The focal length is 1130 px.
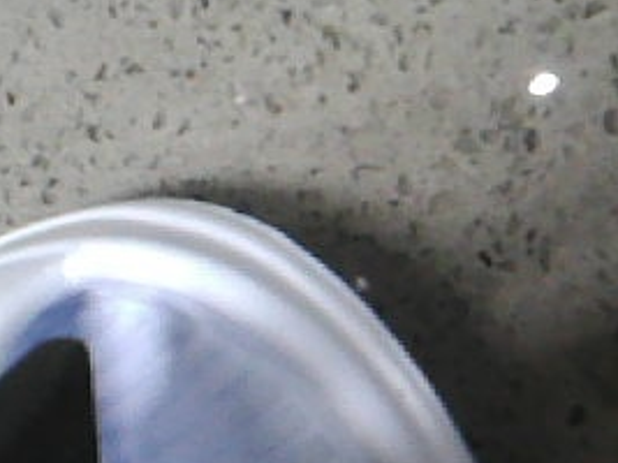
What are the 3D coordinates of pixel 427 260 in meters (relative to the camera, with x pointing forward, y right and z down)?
(0.147, 0.015, 0.004)

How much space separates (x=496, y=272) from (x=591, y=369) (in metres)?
0.02

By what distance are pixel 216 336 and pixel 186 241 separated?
0.01 m

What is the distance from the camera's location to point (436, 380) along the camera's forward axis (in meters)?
0.14

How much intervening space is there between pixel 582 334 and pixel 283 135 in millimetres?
51

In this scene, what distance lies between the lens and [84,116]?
0.18 metres

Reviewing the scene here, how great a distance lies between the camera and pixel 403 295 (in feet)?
0.49

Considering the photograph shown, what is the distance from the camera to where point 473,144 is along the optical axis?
146mm

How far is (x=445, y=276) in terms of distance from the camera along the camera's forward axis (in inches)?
5.74

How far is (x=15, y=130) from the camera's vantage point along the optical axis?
186mm

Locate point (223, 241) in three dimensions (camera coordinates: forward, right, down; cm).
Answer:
(14.2, -1.0, 0.1)

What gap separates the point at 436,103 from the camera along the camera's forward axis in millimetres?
149

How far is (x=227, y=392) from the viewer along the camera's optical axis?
13.5 cm

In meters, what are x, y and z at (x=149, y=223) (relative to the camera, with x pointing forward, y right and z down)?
(0.152, -0.021, -0.001)

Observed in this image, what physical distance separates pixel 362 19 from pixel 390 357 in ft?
0.18

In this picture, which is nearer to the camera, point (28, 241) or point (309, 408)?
point (309, 408)

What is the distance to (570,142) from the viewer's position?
13.9 centimetres

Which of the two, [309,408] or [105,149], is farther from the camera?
[105,149]

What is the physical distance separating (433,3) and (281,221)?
0.121 ft

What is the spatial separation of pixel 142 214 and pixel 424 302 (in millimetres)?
41
